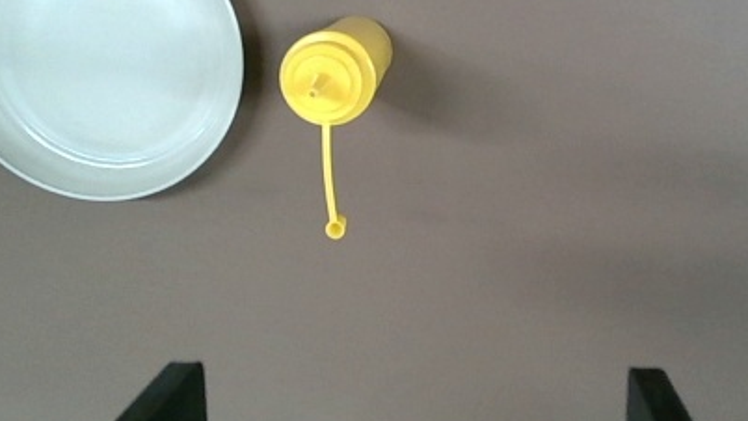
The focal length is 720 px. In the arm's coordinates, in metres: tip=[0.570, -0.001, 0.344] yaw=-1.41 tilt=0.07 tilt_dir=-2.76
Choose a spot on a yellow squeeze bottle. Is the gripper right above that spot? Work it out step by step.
Yellow squeeze bottle: pixel (330, 75)
Where the gripper would land: (442, 117)
Gap right in the picture ≈ -0.052 m
Gap up in the picture ≈ 0.048 m
Picture right, in the arm's axes = (cos(yaw), sin(yaw)) = (cos(-1.41), sin(-1.41)) = (0.160, -0.987)
Picture up, in the arm's axes = (-sin(yaw), cos(yaw)) = (0.987, 0.160)
Move = gap right * picture right + gap up * picture up = -0.052 * (0.160, -0.987) + 0.048 * (0.987, 0.160) = (0.039, 0.059) m
Goal = tip + move = (0.570, -0.001) + (0.039, 0.059) = (0.609, 0.058) m
Distance to move = sqrt(0.039^2 + 0.059^2) = 0.071 m
Lined up (within 0.02 m)? 0.071 >= 0.02, so no
